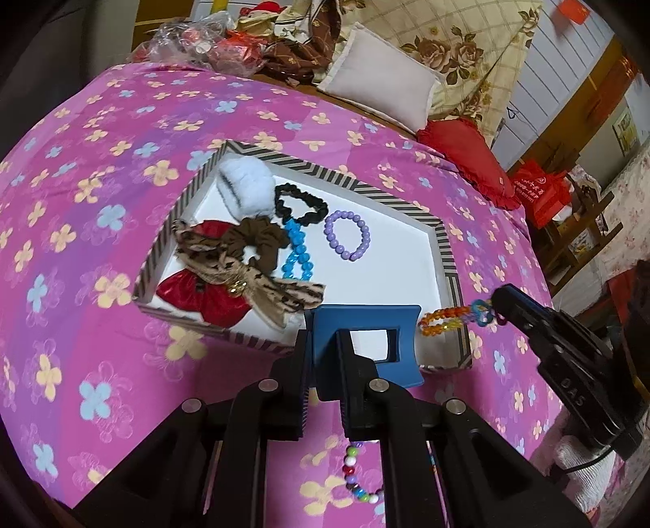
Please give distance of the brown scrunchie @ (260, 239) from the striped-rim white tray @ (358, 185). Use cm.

16.6 cm

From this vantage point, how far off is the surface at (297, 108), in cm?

45.6 cm

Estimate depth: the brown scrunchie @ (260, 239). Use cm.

21.5 cm

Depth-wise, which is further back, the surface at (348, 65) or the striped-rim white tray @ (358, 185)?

the surface at (348, 65)

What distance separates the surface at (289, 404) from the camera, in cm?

7.3 cm

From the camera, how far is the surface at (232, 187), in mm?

244 mm

